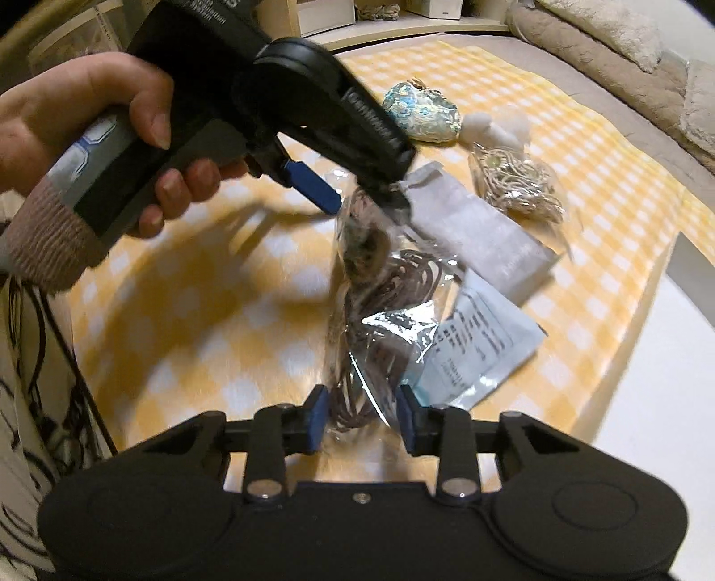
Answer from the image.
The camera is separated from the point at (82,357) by 7.3 inches.
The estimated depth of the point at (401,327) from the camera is 5.6 inches.
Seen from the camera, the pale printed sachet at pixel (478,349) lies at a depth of 7.4 inches.
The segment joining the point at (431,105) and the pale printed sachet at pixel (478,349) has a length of 10.2 inches.
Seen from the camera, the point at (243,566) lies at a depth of 1.4 inches.
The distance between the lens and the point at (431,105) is 11.6 inches.
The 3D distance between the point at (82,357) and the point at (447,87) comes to 21.1 inches.
